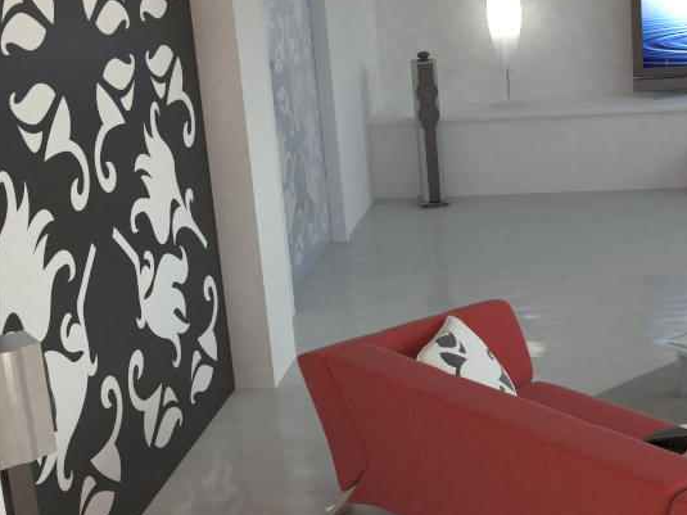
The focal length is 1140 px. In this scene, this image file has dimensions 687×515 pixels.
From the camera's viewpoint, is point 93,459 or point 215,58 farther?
point 215,58

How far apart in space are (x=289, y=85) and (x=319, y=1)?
2.71ft

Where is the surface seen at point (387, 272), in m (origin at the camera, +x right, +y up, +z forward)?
(0.28, -0.10, 7.19)

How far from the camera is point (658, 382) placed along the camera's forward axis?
5.17 meters

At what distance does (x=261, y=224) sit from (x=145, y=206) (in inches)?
36.0

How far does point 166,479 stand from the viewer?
479 centimetres

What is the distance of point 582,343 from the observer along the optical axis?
575cm

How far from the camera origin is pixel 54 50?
153 inches

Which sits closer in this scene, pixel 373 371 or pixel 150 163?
pixel 373 371

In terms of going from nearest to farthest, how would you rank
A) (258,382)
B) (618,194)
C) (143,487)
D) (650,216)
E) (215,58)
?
(143,487) → (215,58) → (258,382) → (650,216) → (618,194)

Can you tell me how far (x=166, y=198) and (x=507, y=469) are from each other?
2.11 metres

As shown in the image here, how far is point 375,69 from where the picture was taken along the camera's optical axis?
9.21 m

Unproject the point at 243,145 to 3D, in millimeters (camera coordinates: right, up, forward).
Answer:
(-459, 516, 5267)

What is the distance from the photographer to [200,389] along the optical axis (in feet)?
17.0

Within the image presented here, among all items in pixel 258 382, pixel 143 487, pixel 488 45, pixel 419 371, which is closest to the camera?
pixel 419 371

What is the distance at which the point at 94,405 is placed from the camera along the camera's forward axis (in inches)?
163

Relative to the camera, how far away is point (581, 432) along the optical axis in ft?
10.4

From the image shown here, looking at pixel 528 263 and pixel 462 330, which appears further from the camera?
pixel 528 263

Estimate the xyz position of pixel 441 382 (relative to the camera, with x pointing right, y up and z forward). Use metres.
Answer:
(0.31, -0.39, 3.61)

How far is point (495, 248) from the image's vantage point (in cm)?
748

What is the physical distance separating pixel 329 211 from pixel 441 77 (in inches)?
78.1

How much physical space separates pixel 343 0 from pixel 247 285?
132 inches

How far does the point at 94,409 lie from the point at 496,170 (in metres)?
5.25
